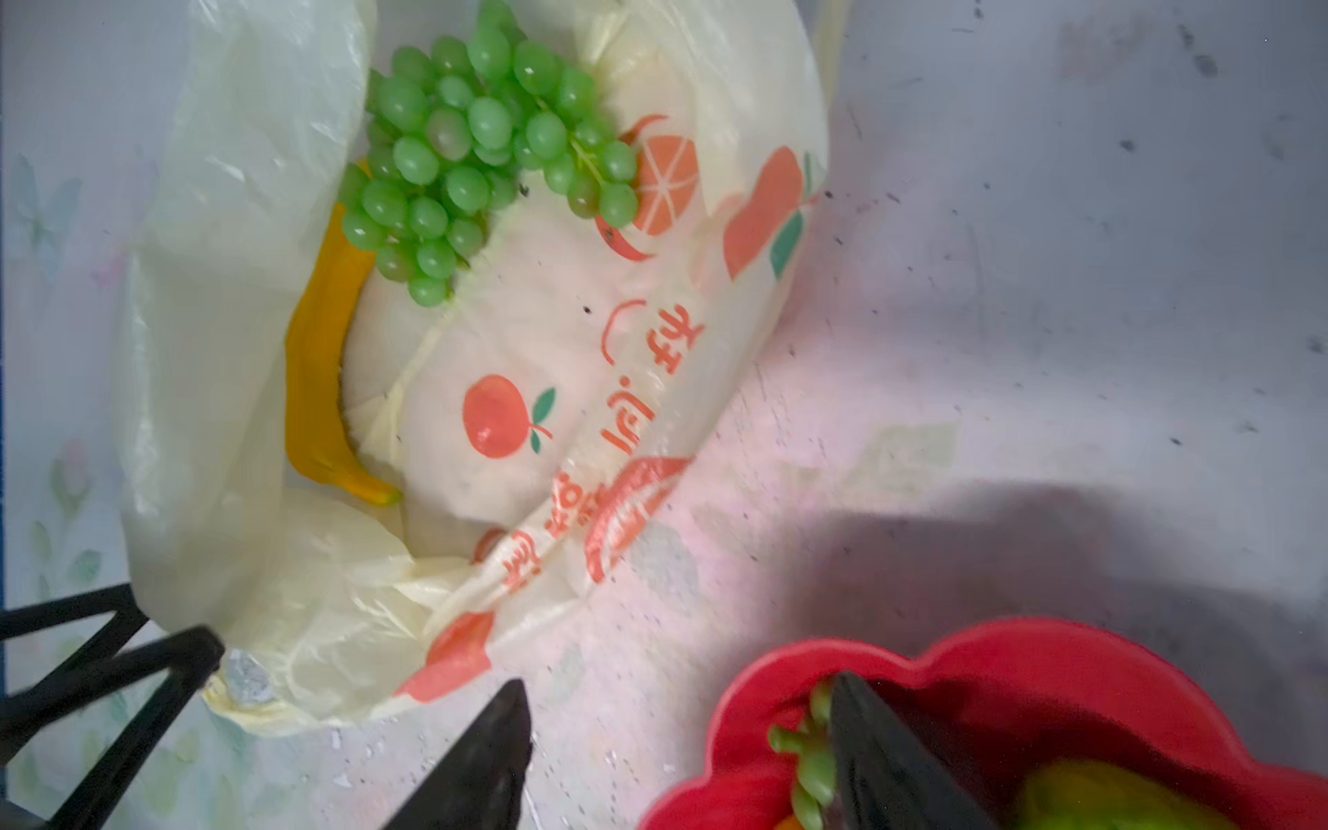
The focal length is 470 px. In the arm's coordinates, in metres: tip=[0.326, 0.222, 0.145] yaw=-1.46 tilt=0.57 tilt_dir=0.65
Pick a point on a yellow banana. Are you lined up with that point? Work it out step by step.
Yellow banana: pixel (316, 375)
Spot straight below the gripper: (757, 548)
Offset right in the picture: about -0.260 m
Offset up in the picture: about 0.080 m
Picture right, in the arm's axes = (cos(yaw), sin(yaw)) = (cos(-1.46), sin(-1.46)) = (0.111, -0.994)
Picture up, in the arm's axes = (-sin(yaw), cos(yaw)) = (0.994, 0.111)
Move = offset right * picture right + offset up * picture up = -0.260 * (0.111, -0.994) + 0.080 * (0.994, 0.111) = (0.051, 0.267) m
New position = tip + move = (0.326, 0.222) + (0.051, 0.267) = (0.377, 0.489) m
Length of the move = sqrt(0.051^2 + 0.267^2) = 0.272 m
Lined up (within 0.02 m)? 0.272 >= 0.02, so no
